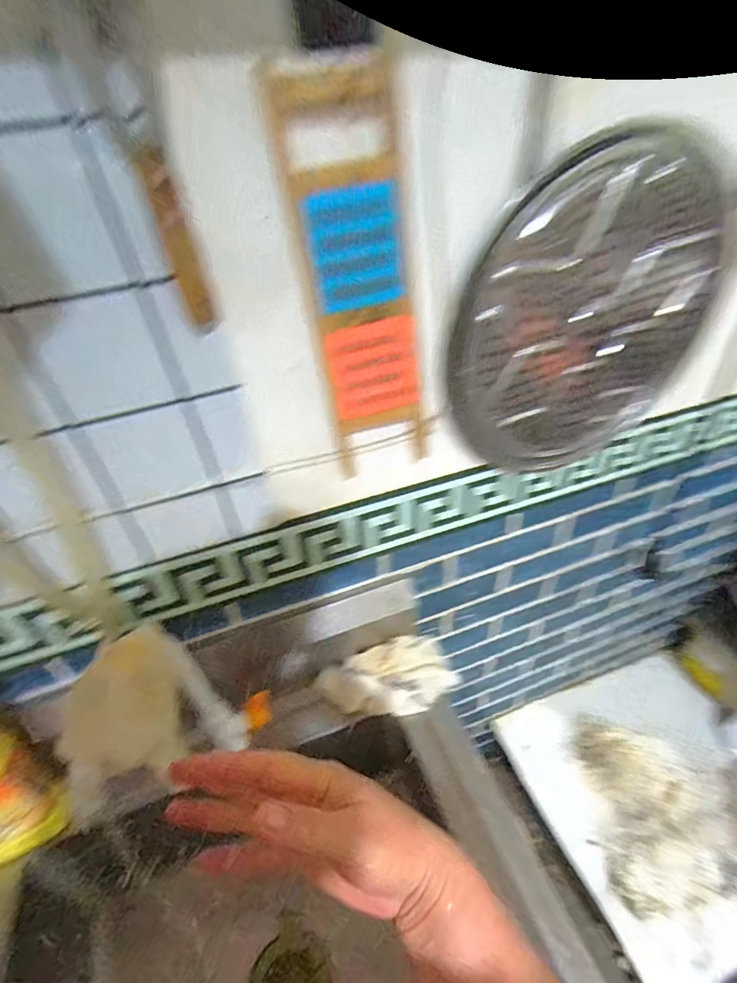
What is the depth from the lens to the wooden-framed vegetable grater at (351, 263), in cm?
43.8
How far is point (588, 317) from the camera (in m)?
0.530
